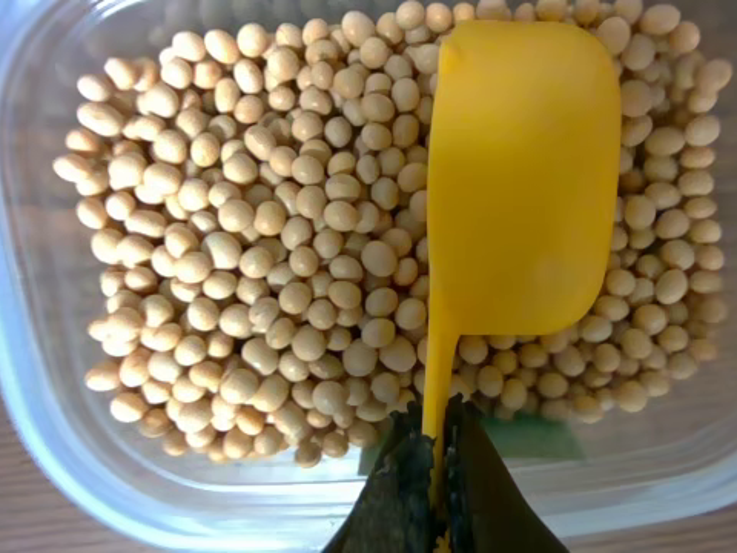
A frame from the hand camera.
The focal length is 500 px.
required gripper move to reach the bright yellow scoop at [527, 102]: right: 1.9 cm; up: 6.2 cm; forward: 1.9 cm
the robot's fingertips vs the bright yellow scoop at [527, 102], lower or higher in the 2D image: lower
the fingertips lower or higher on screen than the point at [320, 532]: higher
